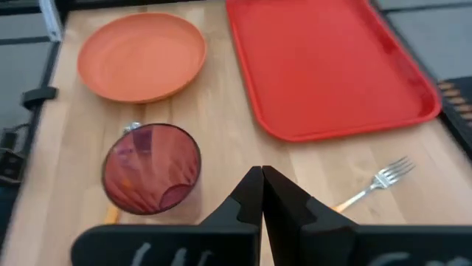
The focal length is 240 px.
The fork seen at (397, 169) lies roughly 14.6 in from the fingertips.
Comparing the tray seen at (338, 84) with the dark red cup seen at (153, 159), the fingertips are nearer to the dark red cup.
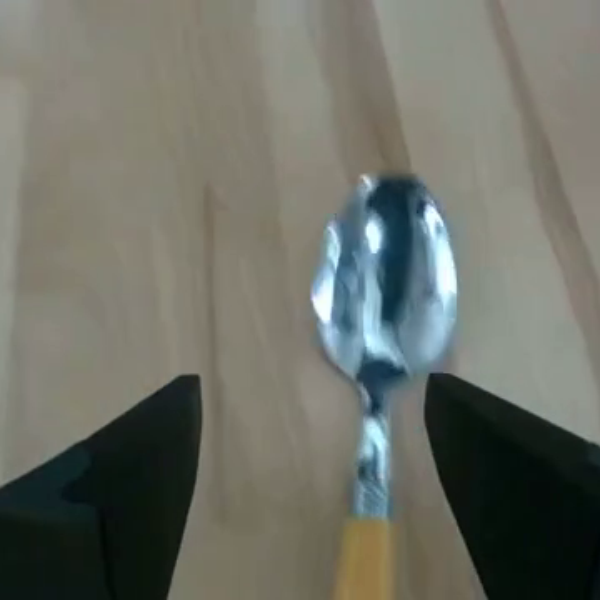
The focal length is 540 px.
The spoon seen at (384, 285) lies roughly 2.1 in from the fingertips.
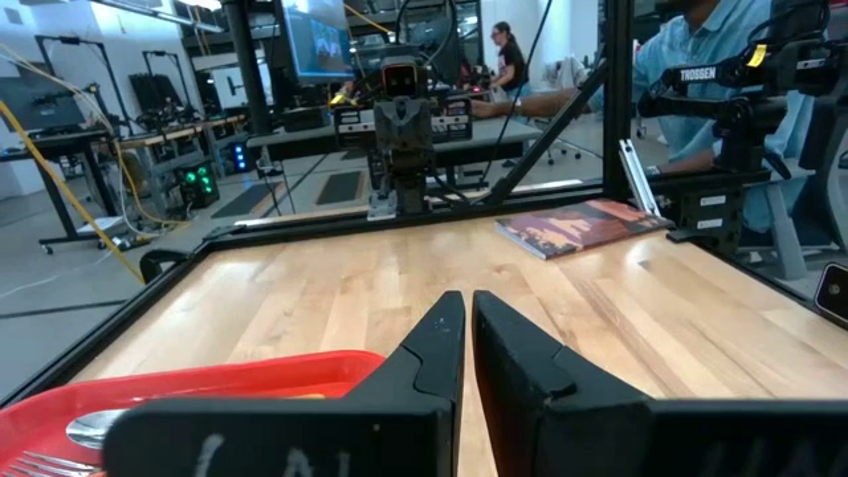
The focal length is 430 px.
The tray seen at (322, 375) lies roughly 12.3 in from the fingertips.
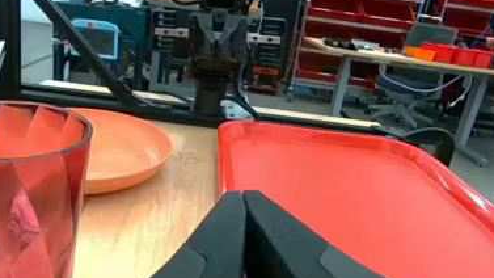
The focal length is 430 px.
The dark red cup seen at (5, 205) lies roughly 5.1 in from the fingertips.
